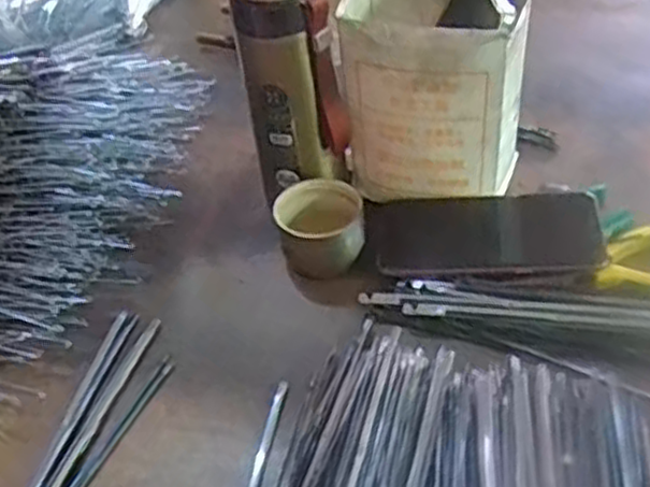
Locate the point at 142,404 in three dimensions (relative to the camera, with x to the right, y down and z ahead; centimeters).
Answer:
(-11.9, 10.5, 52.1)

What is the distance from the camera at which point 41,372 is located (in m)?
0.544

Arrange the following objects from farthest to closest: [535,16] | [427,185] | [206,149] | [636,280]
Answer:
1. [535,16]
2. [206,149]
3. [427,185]
4. [636,280]

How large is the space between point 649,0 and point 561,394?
536 millimetres

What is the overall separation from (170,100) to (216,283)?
19.5 centimetres

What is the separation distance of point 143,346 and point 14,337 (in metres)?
0.088

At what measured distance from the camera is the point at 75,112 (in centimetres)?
61.0

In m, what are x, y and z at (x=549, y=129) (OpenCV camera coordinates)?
(0.193, -0.098, 0.691)

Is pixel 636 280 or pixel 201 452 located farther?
pixel 636 280

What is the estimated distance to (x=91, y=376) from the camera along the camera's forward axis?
538 millimetres

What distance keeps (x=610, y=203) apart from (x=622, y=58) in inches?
9.16

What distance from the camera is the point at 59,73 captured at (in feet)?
1.996

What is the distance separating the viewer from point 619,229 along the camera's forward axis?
579mm

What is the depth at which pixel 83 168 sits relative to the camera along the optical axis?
1.930 feet

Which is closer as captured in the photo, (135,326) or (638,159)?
(135,326)

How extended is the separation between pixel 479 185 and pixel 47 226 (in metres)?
0.314

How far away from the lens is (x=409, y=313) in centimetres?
53.8

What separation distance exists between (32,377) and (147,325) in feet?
0.273

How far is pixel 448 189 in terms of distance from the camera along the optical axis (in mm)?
600

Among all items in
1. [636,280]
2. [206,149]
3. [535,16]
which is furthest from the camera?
[535,16]

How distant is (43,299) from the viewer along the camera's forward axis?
22.33 inches

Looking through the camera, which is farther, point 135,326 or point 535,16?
point 535,16

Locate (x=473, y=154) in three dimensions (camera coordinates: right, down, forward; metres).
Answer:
(0.106, -0.064, 0.575)
